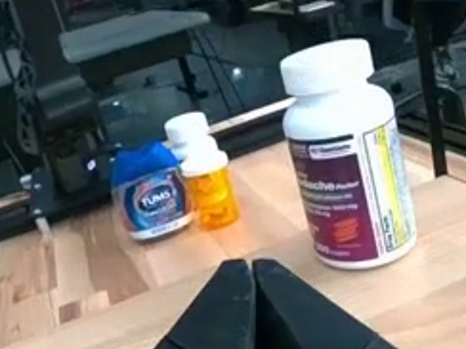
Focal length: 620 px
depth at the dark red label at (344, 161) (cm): 34
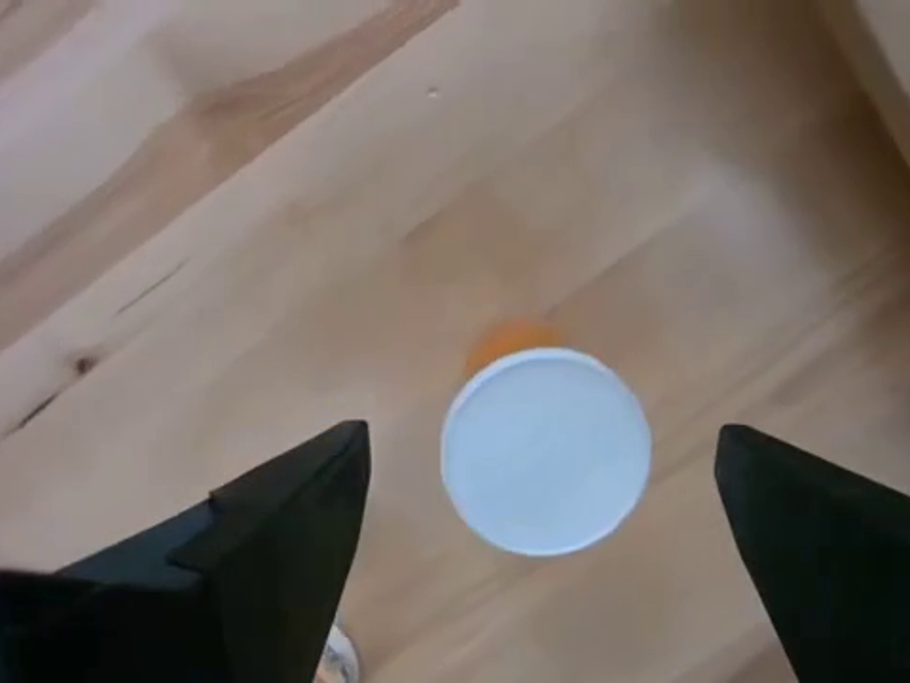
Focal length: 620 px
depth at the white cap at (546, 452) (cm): 13
